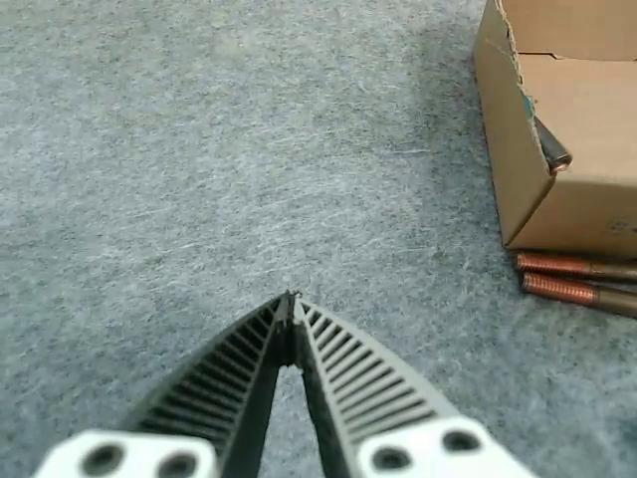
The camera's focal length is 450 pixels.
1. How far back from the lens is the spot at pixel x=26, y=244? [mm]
The camera is 214 mm from the spot at pixel x=26, y=244.
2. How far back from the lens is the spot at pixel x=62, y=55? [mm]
The camera is 291 mm from the spot at pixel x=62, y=55.
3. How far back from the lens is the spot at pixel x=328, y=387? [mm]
The camera is 93 mm from the spot at pixel x=328, y=387.
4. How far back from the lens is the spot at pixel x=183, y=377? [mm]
The camera is 94 mm from the spot at pixel x=183, y=377.
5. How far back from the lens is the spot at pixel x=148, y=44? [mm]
The camera is 295 mm from the spot at pixel x=148, y=44.
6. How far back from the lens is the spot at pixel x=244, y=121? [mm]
The camera is 257 mm from the spot at pixel x=244, y=121.
